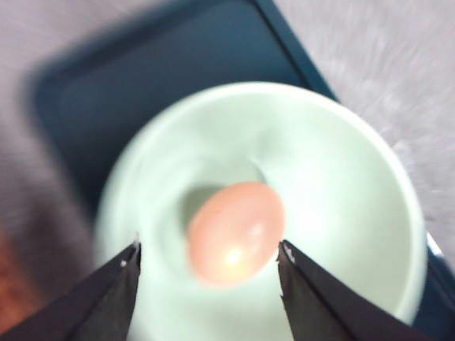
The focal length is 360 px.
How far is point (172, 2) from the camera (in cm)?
22.2
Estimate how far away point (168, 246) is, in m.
0.20
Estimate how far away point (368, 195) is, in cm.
17.4
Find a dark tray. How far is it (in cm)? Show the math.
Pixel: (223, 33)
Edges: (54, 145), (291, 31)
Size in pixels = sqrt((291 - 54)**2 + (145 - 31)**2) = 263 px
True size ~ 16.1 cm
Distance = focal length * true size / size in pixels = 360 * 16.1 / 263 = 22.0 cm
